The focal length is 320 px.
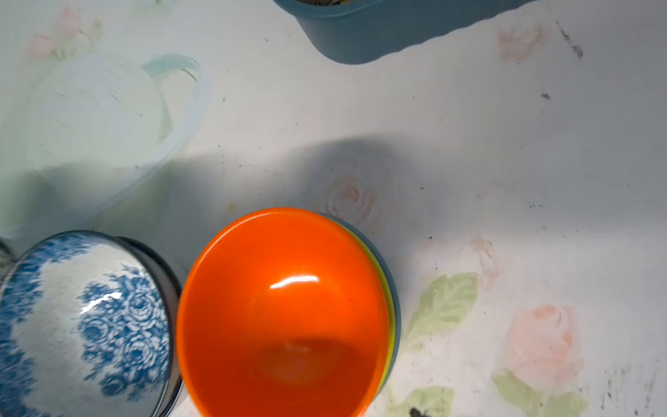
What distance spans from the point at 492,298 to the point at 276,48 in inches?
9.01

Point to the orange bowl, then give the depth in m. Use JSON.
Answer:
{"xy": [283, 327], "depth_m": 0.191}

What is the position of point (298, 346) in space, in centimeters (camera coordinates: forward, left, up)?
(18.8, 2.0, -7.7)

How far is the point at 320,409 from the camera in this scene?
162 millimetres

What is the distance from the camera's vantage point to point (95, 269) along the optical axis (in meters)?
0.210

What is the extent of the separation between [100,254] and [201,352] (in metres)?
0.089

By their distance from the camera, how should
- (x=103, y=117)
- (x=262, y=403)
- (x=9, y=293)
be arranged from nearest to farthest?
(x=262, y=403)
(x=9, y=293)
(x=103, y=117)

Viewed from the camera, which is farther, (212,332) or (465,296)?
(465,296)

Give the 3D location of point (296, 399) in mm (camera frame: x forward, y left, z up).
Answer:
(172, 20, -99)

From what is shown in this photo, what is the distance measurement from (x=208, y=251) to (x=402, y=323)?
0.126 m

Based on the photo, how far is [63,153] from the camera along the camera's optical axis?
1.005 ft

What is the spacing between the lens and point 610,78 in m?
0.198

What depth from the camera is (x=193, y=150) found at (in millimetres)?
269

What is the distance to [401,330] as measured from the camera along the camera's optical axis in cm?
20.6

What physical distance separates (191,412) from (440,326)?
195 millimetres

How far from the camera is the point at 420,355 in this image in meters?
0.201

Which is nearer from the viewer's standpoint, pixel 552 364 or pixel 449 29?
pixel 552 364

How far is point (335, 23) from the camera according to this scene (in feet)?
0.632
